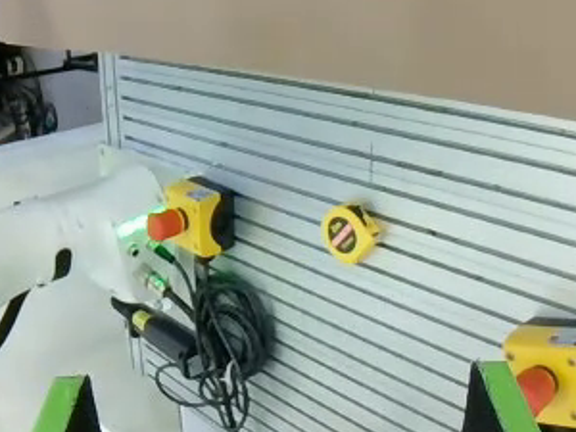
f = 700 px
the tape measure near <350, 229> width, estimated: 6.1 cm.
